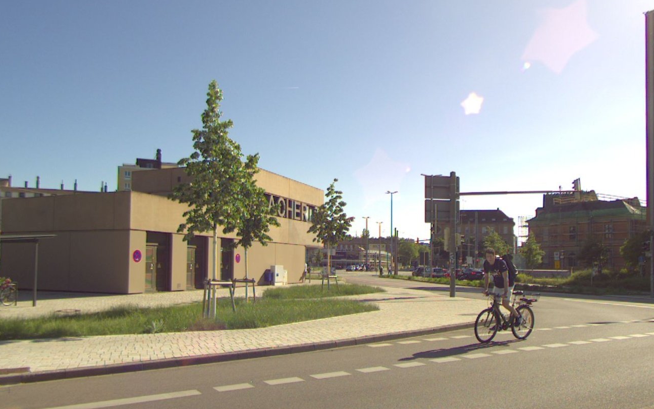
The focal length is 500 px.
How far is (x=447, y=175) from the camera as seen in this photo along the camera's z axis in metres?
26.3

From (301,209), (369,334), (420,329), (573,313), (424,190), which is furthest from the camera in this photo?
(301,209)

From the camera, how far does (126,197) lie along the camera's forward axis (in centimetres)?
2250

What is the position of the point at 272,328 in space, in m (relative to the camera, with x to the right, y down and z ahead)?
(-1.13, 2.47, 10.15)

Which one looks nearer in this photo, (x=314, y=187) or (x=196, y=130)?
(x=196, y=130)

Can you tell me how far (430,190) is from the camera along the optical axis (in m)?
26.1

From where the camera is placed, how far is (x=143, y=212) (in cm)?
2327

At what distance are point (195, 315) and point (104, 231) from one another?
13557mm

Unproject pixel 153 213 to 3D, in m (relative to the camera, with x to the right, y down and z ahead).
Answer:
(-8.38, 0.40, 23.83)

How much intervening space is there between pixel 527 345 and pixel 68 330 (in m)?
9.14

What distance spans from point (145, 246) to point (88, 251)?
2601mm

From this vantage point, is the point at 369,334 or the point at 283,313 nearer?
the point at 369,334

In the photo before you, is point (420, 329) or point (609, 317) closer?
point (420, 329)

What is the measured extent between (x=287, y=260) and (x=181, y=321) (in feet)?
83.5

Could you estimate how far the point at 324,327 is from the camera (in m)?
10.2

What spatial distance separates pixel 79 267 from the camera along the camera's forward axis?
23.3 m

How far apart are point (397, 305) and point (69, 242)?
16455mm

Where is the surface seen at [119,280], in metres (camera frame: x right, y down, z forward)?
(-9.44, 3.34, 22.22)

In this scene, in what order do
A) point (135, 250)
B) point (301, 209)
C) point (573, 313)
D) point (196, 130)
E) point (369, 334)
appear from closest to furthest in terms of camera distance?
1. point (369, 334)
2. point (196, 130)
3. point (573, 313)
4. point (135, 250)
5. point (301, 209)

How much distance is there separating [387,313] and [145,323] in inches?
250

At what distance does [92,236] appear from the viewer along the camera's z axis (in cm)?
2317

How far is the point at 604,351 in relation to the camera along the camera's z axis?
26.1 ft

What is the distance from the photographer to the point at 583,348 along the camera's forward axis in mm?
8453
